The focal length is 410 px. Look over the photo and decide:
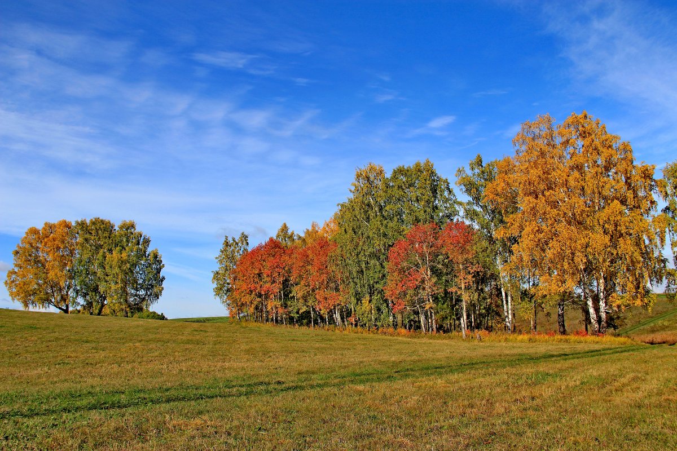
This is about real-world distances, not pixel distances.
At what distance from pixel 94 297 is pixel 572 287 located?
81262 millimetres

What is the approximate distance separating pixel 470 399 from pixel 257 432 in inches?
263

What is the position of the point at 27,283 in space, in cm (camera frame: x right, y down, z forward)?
(-5576, 1048, 7369)

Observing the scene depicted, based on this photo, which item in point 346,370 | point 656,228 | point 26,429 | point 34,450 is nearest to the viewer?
point 34,450

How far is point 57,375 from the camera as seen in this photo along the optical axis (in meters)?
19.3

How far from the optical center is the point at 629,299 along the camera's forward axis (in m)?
35.1

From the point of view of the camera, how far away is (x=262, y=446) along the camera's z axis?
8.43 metres

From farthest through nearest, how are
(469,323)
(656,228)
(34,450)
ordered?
(469,323)
(656,228)
(34,450)

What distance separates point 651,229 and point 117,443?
4090 centimetres

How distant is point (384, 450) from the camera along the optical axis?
8031 mm

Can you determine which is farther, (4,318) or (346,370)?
(4,318)

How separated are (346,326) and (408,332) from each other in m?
19.0

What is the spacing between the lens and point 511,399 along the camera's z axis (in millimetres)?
12328

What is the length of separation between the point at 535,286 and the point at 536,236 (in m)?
6.50

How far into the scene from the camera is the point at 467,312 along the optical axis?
56719mm

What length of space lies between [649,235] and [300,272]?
1876 inches

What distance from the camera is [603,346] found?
104 ft

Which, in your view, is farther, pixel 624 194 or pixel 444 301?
pixel 444 301

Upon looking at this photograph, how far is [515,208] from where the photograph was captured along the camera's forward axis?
46.8 metres

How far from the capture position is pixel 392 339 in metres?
45.8

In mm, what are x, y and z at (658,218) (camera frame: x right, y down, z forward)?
(26984, -594, 34594)

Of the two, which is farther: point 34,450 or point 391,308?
point 391,308

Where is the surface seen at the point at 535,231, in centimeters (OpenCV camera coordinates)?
(1883, 57, 3931)
